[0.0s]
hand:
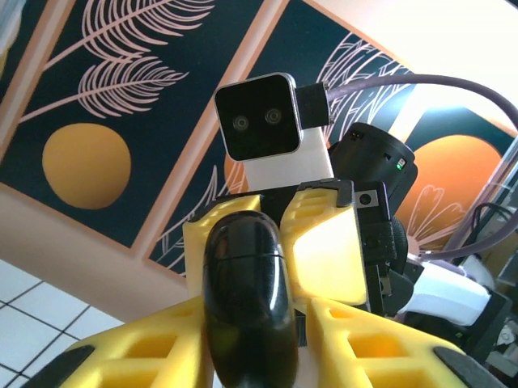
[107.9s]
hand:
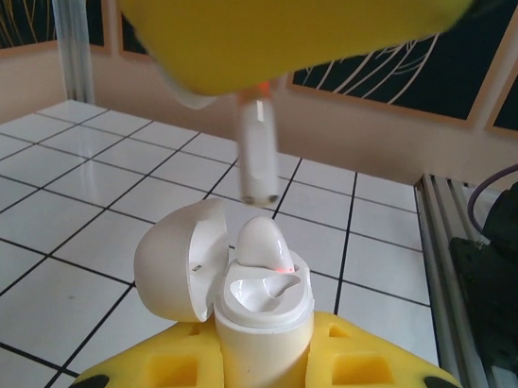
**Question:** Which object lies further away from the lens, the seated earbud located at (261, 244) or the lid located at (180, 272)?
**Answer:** the seated earbud

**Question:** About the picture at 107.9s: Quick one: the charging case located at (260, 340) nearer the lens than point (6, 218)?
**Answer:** yes

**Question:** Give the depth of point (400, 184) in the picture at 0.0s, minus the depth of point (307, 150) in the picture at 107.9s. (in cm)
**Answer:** -49.5 cm

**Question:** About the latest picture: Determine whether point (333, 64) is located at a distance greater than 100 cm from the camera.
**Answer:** no

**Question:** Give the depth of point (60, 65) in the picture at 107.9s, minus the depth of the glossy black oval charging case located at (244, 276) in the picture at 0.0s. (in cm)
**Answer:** 68.0 cm

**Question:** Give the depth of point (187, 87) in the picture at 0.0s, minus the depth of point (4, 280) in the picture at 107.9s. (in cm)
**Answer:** 28.8 cm

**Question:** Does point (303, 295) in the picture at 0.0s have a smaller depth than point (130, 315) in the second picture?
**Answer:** yes

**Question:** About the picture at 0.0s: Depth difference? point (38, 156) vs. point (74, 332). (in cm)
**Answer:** ~10.3 cm

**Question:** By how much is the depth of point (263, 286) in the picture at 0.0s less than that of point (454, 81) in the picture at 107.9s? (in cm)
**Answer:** 54.8 cm

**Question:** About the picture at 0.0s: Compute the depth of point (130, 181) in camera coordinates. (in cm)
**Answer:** ~66.0 cm

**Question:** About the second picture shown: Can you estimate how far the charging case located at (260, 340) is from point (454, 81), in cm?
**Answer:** ~67.3 cm

